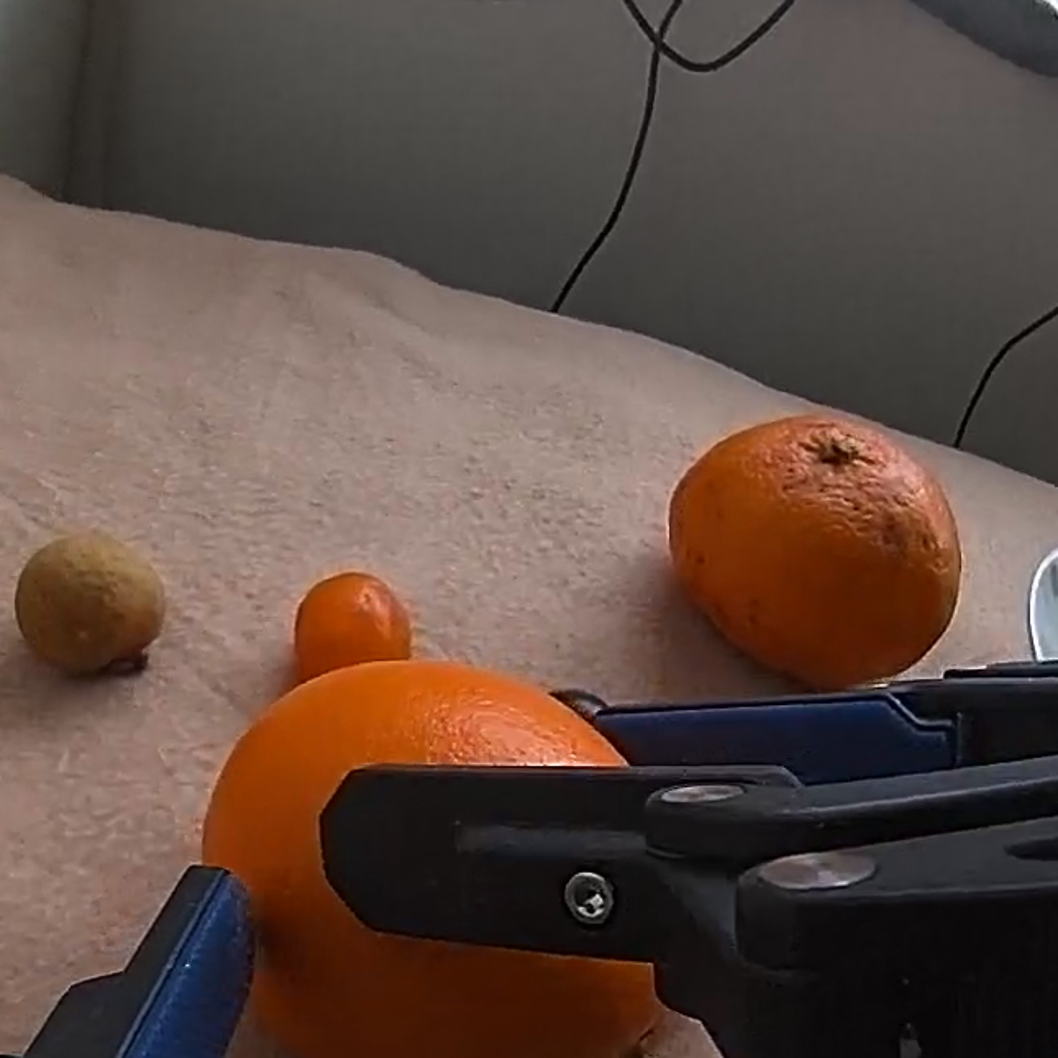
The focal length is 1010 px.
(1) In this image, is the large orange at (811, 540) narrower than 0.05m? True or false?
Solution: False.
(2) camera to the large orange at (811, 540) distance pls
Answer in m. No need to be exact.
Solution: Approx. 0.22m.
